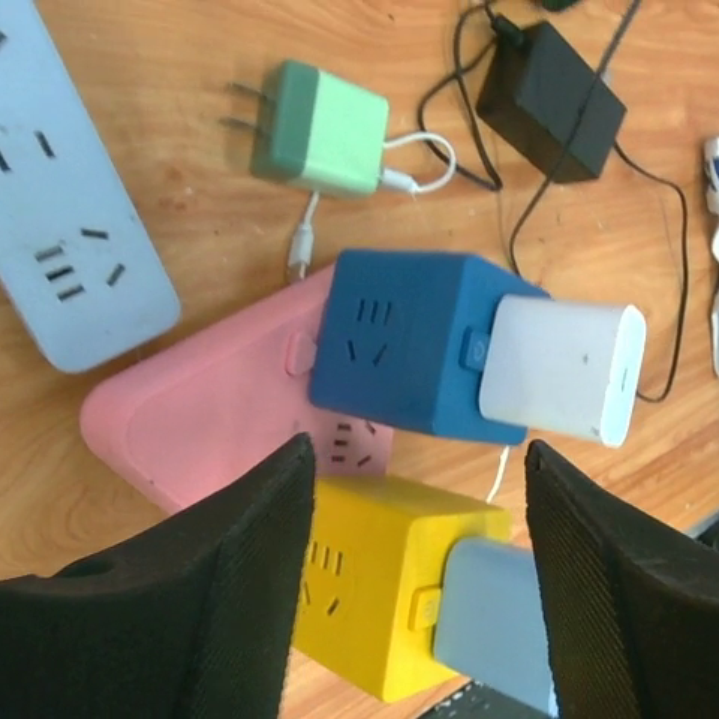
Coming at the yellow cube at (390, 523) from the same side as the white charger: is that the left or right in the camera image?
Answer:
right
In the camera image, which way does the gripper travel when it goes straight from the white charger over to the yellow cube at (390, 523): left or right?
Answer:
left
